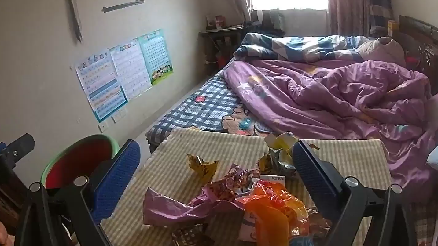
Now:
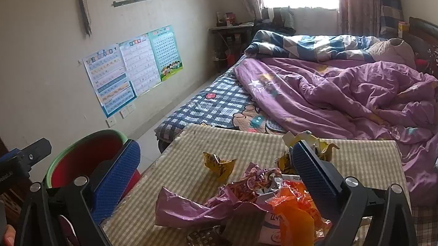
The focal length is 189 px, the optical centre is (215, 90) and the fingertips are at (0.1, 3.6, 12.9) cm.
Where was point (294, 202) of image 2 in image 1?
[267, 201]
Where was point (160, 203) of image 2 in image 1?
[146, 203]
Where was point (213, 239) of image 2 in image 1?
[195, 236]
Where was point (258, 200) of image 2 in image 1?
[235, 200]
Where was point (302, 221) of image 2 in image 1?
[276, 219]
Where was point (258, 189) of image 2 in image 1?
[237, 189]
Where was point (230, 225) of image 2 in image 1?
[213, 223]
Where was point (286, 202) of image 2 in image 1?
[257, 200]
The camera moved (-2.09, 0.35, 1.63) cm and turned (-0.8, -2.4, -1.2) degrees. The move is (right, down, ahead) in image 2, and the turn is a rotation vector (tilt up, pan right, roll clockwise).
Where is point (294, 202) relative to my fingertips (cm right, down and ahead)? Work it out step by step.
In image 1: (267, 201)
Lens distortion: too large to triangulate
Depth by eye ≈ 14.7 cm
Right of the camera ≈ 7.6 cm
Down from the camera ≈ 10.9 cm
Offset = (right, down, depth) - fingertips = (7.6, 10.9, 14.7) - (0.1, 3.6, 12.9) = (7.5, 7.3, 1.8) cm
If I closed now, would that point be between the fingertips? no
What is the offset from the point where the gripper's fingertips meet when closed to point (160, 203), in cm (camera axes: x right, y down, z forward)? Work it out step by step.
In image 1: (146, 203)
Lens distortion: too large to triangulate
Depth by eye ≈ 25.0 cm
Right of the camera ≈ -8.9 cm
Down from the camera ≈ 17.9 cm
Offset = (right, down, depth) - fingertips = (-8.9, 17.9, 25.0) - (0.1, 3.6, 12.9) = (-9.0, 14.3, 12.1) cm
If I closed now, would that point be between the fingertips? no
